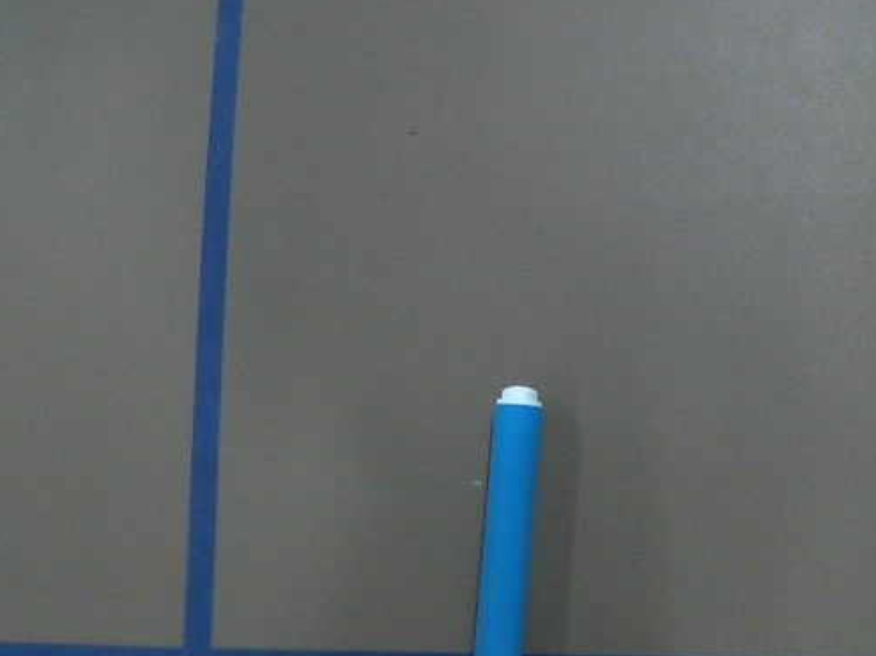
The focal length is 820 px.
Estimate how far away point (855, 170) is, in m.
0.280
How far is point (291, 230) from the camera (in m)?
0.303
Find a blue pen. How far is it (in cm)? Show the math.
Pixel: (515, 448)
Edge pixels: (482, 563), (528, 567)
Size in the image = sqrt((528 - 482)^2 + (567 - 563)^2) = 46 px
Actual size ≈ 1.5 cm
Distance from the camera = focal length * actual size / size in the image = 820 * 1.5 / 46 = 26.7 cm
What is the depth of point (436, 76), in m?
0.305
